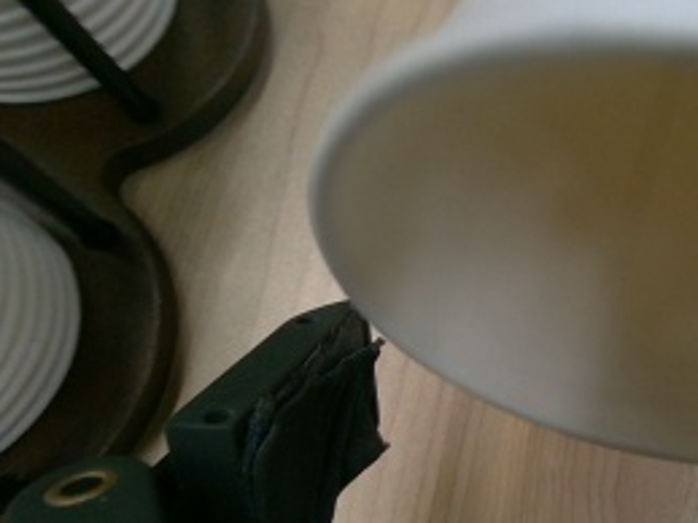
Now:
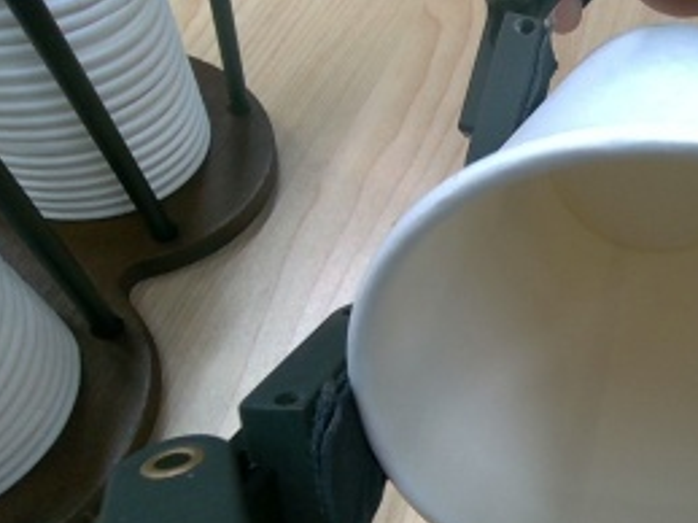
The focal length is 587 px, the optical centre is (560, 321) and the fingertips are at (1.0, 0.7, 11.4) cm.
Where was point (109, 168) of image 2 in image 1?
[48, 33]
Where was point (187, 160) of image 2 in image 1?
[149, 14]
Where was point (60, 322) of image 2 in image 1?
[41, 233]
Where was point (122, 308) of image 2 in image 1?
[112, 211]
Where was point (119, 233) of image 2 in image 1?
[87, 116]
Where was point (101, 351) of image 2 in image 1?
[98, 265]
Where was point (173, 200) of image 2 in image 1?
[145, 69]
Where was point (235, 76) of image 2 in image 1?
out of view
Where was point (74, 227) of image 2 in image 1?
[28, 112]
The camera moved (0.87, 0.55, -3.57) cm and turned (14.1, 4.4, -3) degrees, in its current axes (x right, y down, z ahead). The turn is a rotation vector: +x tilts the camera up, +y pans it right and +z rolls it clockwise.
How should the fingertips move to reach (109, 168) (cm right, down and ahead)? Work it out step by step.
Same point in image 1: (48, 33)
Lens distortion: small
Without the rotation = (48, 33) rotated by (-14.1, -4.4, 3) degrees = (28, 157)
Shift in x = 28 - 109 = -81 px
Pixels from centre = 28 - 560 = -532 px
Depth = (focal length · move right - pixels from centre · move ahead) / shift = (587 · 0.87 - (-532) · (-3.57)) / (-81) = (510.69 - 1899.24) / (-81) = -1388.55 / (-81) = 17.1 cm
Right of the camera ≈ -13.3 cm
Down from the camera ≈ -4.5 cm
Offset = (right, down, depth) - fingertips = (-13.3, -4.5, 17.1) - (1.0, 0.7, 11.4) = (-14.3, -5.2, 5.7) cm
Is that point where the fingertips would close? no
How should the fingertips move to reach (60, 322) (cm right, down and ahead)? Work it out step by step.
Same point in image 1: (41, 233)
Lens distortion: small
Without the rotation = (41, 233) rotated by (-14.1, -4.4, 3) degrees = (-36, 347)
Shift in x = -36 - 60 = -96 px
Pixels from centre = -36 - 560 = -596 px
Depth = (focal length · move right - pixels from centre · move ahead) / shift = (587 · 0.87 - (-596) · (-3.57)) / (-96) = (510.69 - 2127.72) / (-96) = -1617.03 / (-96) = 16.8 cm
Right of the camera ≈ -14.5 cm
Down from the camera ≈ 0.0 cm
Offset = (right, down, depth) - fingertips = (-14.5, 0.0, 16.8) - (1.0, 0.7, 11.4) = (-15.5, -0.7, 5.4) cm
Is that point where the fingertips would close? no
